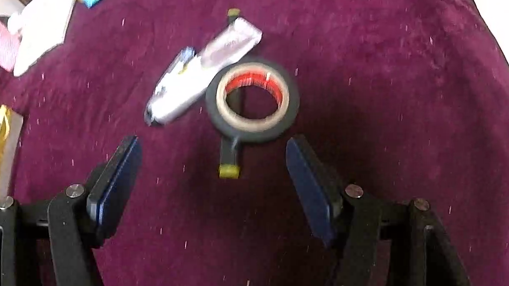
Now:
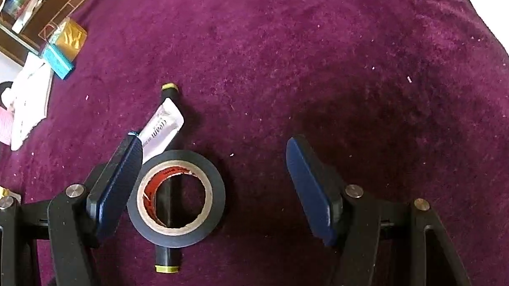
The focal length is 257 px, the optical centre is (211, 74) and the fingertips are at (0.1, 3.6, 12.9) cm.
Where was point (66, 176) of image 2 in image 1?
[92, 94]
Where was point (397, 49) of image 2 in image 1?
[422, 19]
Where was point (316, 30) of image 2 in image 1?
out of view
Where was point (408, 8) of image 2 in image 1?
out of view
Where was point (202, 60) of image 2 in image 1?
out of view
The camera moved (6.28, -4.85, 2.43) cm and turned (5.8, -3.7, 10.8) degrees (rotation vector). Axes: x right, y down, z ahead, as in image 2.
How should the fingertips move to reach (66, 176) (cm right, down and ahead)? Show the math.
Match in image 1: (92, 94)
Lens distortion: too large to triangulate
Estimated depth ≈ 25.7 cm
Right of the camera ≈ -17.5 cm
Down from the camera ≈ 12.5 cm
Offset = (right, down, depth) - fingertips = (-17.5, 12.5, 25.7) - (0.1, 3.6, 12.9) = (-17.6, 8.9, 12.8) cm
Between the fingers? no
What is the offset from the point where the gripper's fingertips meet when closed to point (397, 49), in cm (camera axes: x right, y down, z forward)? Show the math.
Match in image 1: (422, 19)
Lens distortion: too large to triangulate
Estimated depth ≈ 12.4 cm
Right of the camera ≈ 11.2 cm
Down from the camera ≈ -1.5 cm
Offset = (right, down, depth) - fingertips = (11.2, -1.5, 12.4) - (0.1, 3.6, 12.9) = (11.1, -5.1, -0.5) cm
Between the fingers? no
